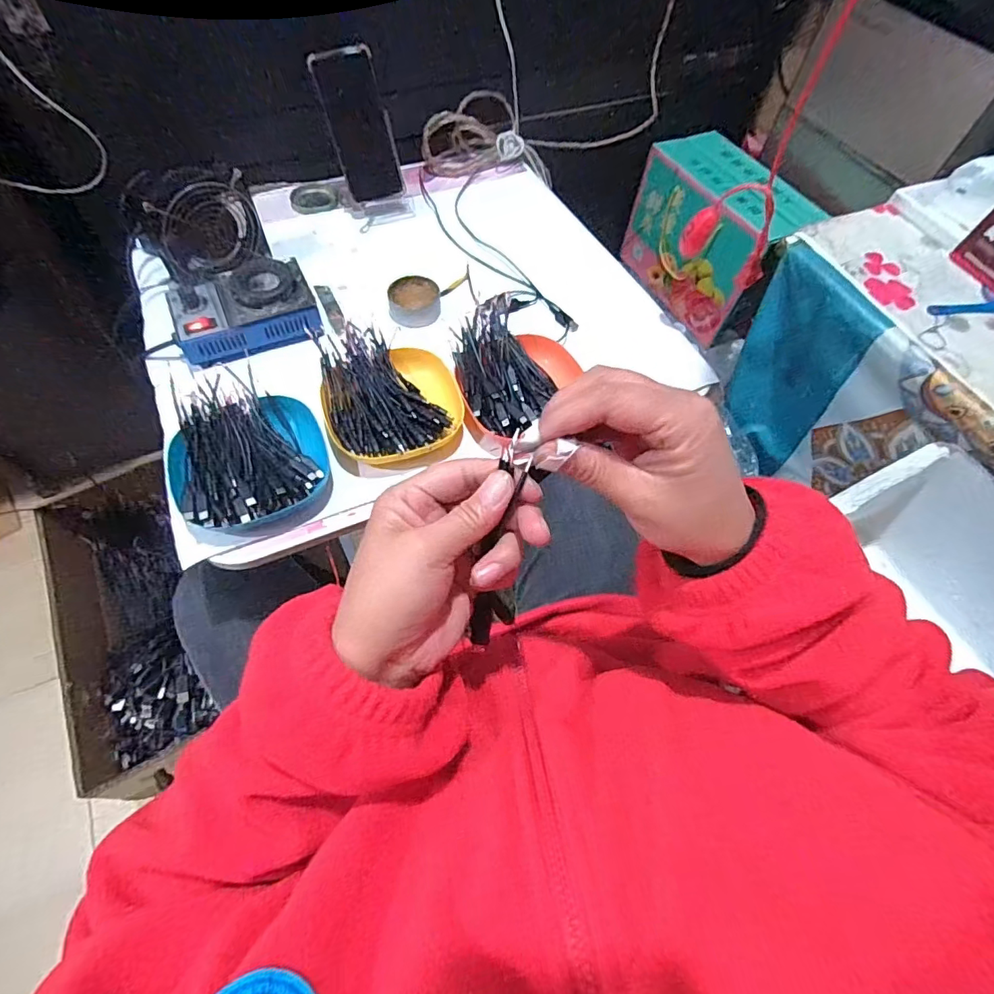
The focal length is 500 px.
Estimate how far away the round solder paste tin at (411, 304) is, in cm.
62.9
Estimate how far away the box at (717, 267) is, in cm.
101.9
